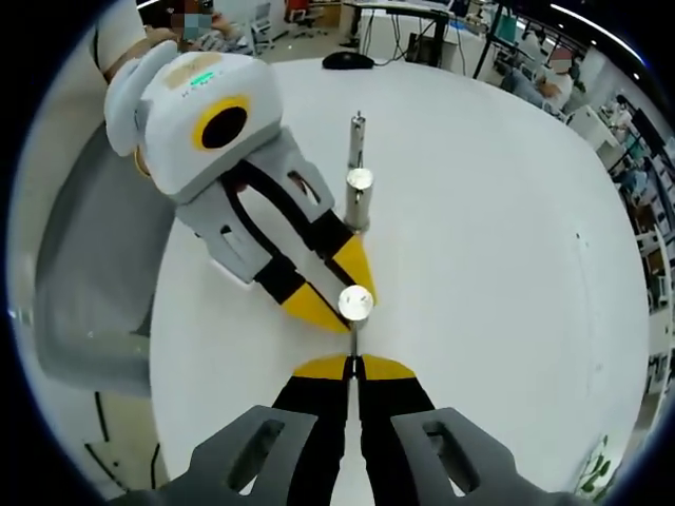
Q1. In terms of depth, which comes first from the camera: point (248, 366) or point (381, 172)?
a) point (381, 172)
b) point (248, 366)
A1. b) point (248, 366)

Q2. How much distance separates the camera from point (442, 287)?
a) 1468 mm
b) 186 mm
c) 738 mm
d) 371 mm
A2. b) 186 mm

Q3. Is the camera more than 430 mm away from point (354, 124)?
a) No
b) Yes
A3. a) No

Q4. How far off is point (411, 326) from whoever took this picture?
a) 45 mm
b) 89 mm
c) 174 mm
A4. c) 174 mm

